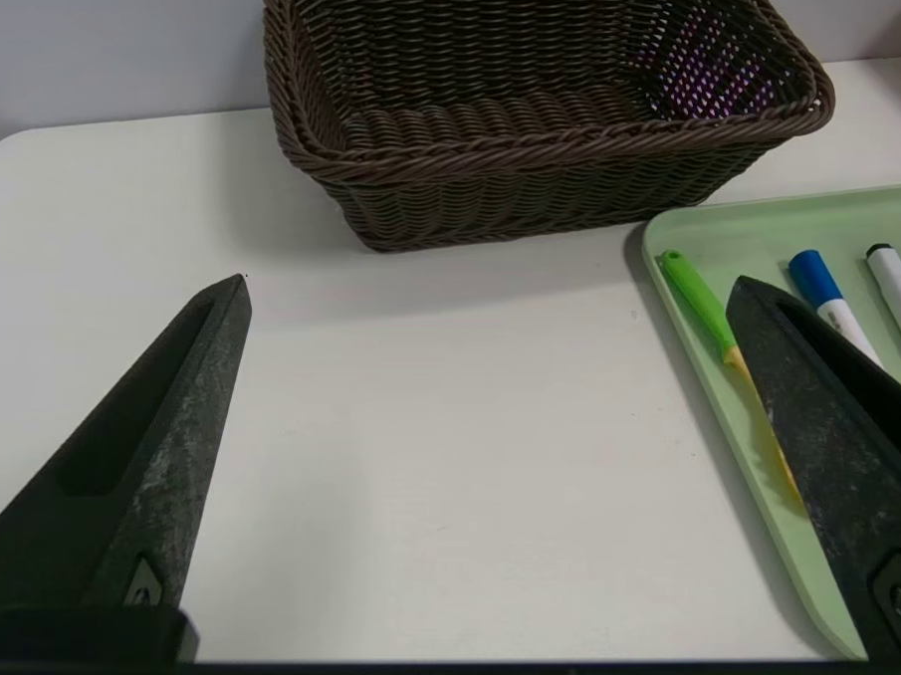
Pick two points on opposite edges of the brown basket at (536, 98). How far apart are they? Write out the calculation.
Real span ≈ 29.0 cm
Opposite edges: (270, 105), (834, 105)
Apparent span = 834 − 270 = 564 px
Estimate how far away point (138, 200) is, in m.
0.432
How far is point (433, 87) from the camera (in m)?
0.468
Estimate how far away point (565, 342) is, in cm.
36.0
